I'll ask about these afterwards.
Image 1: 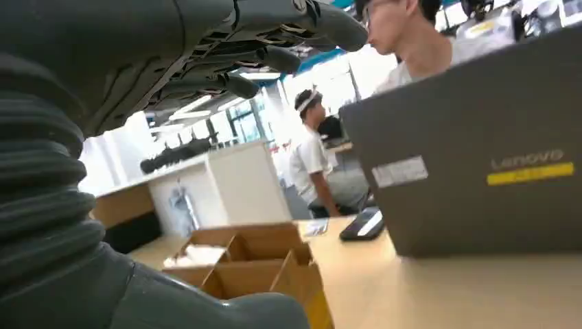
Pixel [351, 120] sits 390 mm from the camera.
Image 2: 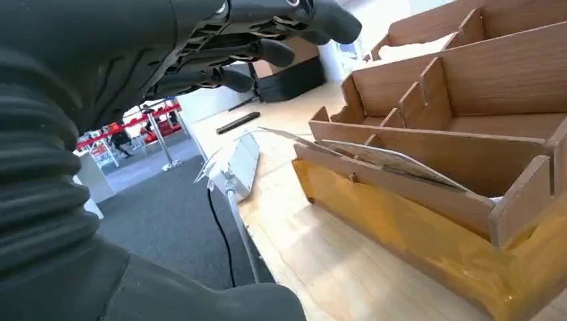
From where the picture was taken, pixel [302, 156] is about 257 mm away.
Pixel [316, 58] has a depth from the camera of 1072 mm.
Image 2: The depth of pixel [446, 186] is 123 mm.
